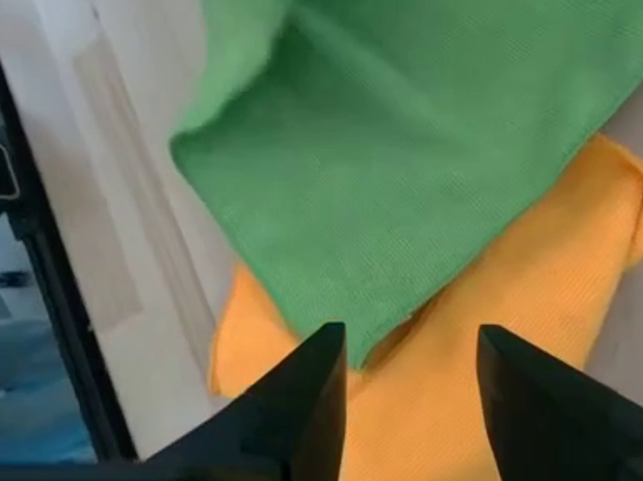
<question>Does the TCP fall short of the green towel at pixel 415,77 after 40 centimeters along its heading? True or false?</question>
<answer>false</answer>
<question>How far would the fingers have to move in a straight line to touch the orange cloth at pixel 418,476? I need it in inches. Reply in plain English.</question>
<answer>From the end effector fingertips to the orange cloth at pixel 418,476 it is 6.0 inches.</answer>
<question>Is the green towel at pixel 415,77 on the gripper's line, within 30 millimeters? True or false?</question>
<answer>false</answer>
